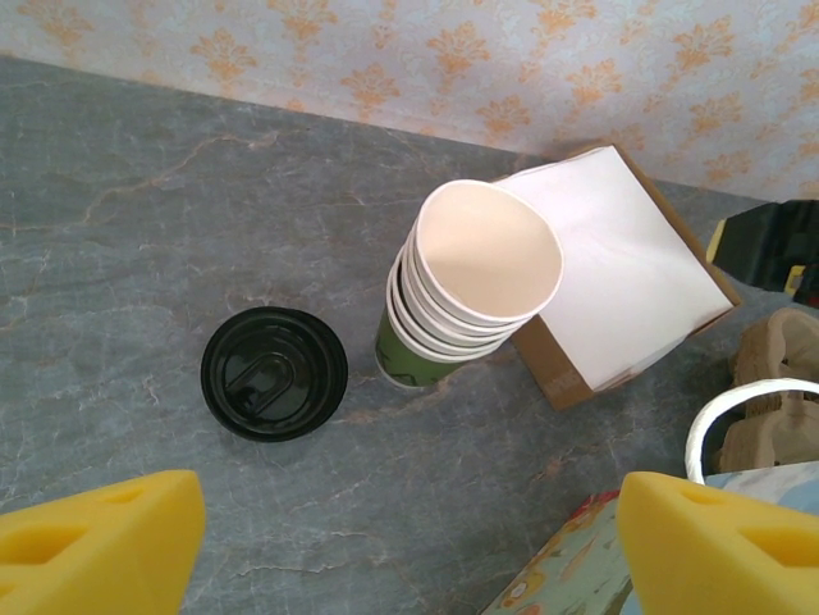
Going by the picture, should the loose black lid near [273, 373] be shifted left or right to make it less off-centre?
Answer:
Right.
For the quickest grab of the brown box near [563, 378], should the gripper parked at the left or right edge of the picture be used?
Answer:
Right.
